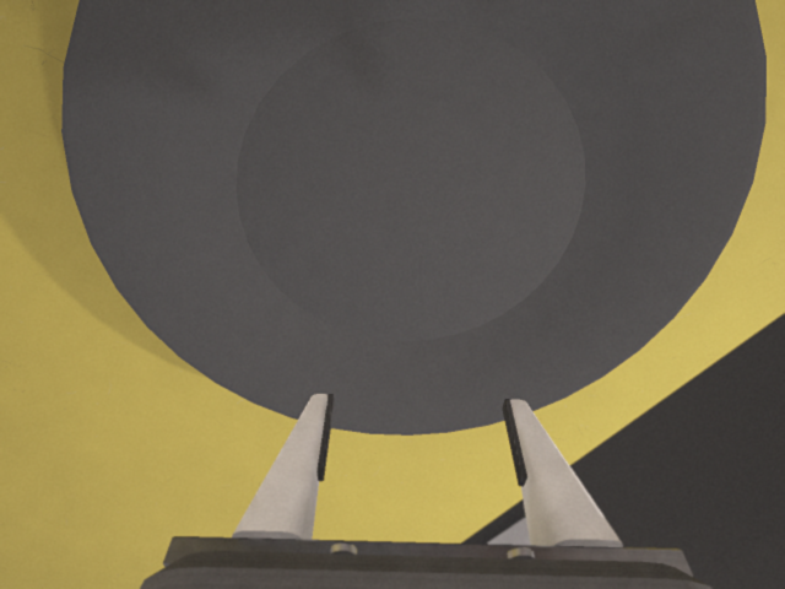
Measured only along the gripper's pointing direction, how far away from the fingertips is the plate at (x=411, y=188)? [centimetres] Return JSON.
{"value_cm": 9.6}
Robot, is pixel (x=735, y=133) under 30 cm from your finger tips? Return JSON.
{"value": true}
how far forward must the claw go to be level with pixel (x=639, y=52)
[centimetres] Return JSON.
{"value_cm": 9.1}
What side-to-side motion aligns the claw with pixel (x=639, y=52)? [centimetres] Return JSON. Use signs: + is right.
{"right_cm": 7.6}
